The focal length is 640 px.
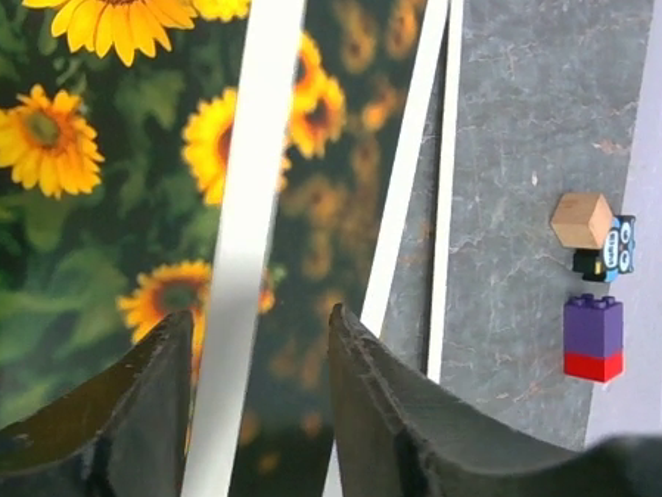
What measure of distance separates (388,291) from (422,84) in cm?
12.1

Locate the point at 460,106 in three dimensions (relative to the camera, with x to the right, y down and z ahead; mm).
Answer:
(80, -88, 408)

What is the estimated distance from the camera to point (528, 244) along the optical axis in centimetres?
47.5

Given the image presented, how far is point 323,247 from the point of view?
1.090ft

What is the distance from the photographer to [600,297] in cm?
56.2

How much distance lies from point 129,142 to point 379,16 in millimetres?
166

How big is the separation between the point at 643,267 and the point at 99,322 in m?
0.507

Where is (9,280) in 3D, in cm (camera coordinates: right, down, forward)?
(-11.8, 1.2, 22.3)

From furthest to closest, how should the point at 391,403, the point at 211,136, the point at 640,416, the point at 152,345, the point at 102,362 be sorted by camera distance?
the point at 640,416, the point at 211,136, the point at 102,362, the point at 152,345, the point at 391,403

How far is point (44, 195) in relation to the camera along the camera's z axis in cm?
23.0

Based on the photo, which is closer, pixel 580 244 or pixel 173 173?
pixel 173 173

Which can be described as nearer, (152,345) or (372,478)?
(372,478)

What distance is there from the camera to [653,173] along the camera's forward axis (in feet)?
1.969

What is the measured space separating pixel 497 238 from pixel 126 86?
28.2cm

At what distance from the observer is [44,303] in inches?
9.18

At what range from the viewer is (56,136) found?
0.232 metres

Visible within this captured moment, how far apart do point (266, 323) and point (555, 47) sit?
31.6 cm

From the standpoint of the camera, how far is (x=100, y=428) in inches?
3.04

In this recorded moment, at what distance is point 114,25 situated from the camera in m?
0.245

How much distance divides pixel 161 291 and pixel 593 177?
397 millimetres

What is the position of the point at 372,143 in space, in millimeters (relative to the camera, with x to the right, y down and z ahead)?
(22, -57, 351)

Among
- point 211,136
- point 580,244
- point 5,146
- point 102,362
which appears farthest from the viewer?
point 580,244
